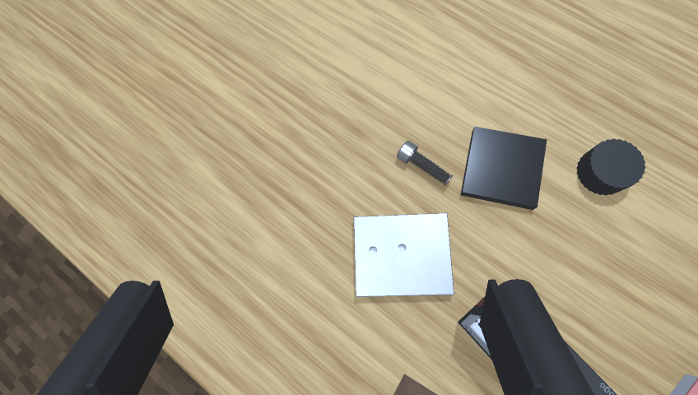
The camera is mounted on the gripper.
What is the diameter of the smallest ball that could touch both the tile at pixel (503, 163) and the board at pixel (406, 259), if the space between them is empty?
0.7 in.

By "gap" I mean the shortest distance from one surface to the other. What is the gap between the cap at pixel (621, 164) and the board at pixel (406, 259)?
3.9 in.

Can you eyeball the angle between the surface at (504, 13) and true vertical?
90 degrees.

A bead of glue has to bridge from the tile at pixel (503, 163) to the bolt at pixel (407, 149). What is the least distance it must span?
0.3 in.

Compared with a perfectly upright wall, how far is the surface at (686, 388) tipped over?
1 degree.

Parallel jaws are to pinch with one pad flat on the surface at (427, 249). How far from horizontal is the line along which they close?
90 degrees.

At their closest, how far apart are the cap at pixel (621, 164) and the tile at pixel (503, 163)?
1.0 in.

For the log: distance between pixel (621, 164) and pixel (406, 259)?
6.2 in.

